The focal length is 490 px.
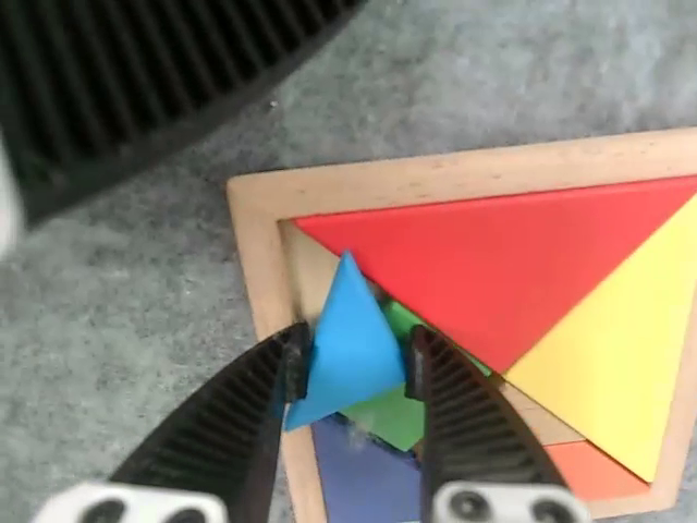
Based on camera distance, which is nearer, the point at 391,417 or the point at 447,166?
the point at 447,166

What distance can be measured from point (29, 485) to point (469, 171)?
0.507ft

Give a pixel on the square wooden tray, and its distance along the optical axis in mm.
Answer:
[253, 256], 118 mm

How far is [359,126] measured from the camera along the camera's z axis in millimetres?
118

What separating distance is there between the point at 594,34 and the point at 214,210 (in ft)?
0.326

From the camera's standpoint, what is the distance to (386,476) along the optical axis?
0.150m

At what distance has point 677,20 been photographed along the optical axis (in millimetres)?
118

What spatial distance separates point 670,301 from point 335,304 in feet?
0.299

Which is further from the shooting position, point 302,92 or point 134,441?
point 134,441

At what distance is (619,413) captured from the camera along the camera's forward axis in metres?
0.146

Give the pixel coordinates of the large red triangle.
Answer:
(490, 263)

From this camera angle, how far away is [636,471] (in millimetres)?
155

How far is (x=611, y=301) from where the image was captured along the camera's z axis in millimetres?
131

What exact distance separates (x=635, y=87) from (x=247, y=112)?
94 millimetres

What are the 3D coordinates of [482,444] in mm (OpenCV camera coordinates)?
(25, 33, 88)

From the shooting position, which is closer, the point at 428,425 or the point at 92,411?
the point at 428,425

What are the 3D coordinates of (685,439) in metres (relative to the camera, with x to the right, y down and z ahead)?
(0.106, 0.057, 0.152)

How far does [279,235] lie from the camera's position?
11.7cm

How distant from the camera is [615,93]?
12.1cm
